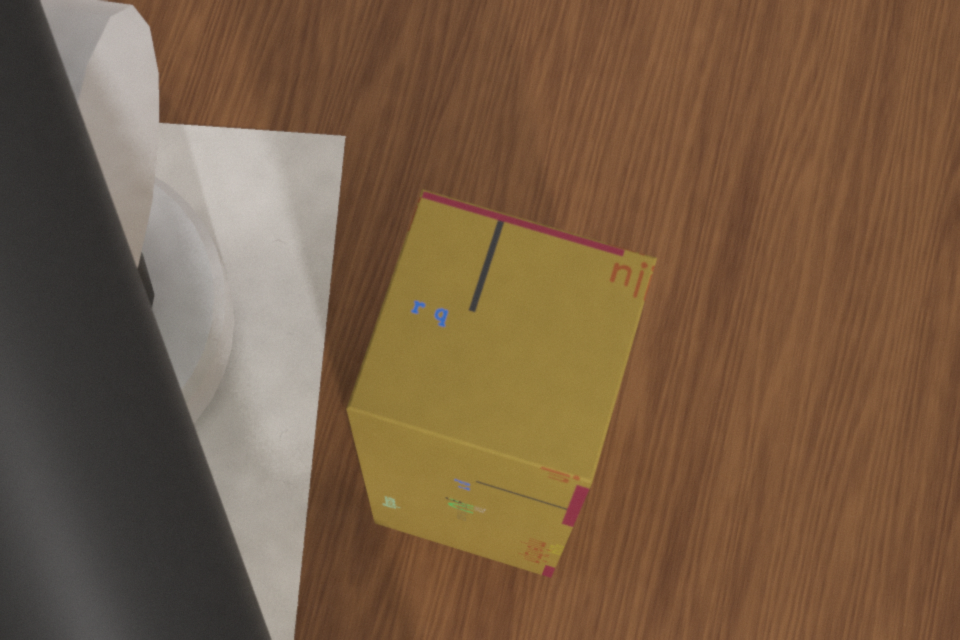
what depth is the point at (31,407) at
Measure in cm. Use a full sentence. The point at (31,407) is at a depth of 34 cm.
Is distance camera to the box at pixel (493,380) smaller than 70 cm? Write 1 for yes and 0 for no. 1
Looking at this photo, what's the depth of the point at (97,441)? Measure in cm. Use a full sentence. In camera coordinates, the point at (97,441) has a depth of 36 cm.
